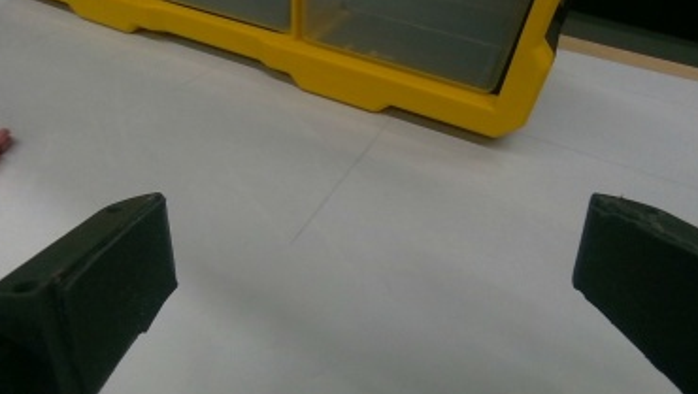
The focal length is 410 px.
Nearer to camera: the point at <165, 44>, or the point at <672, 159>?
point at <672, 159>

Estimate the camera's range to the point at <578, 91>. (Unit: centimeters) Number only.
28.6

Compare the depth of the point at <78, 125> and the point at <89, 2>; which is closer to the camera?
point at <78, 125>

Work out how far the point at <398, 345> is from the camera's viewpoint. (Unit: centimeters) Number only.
14.2

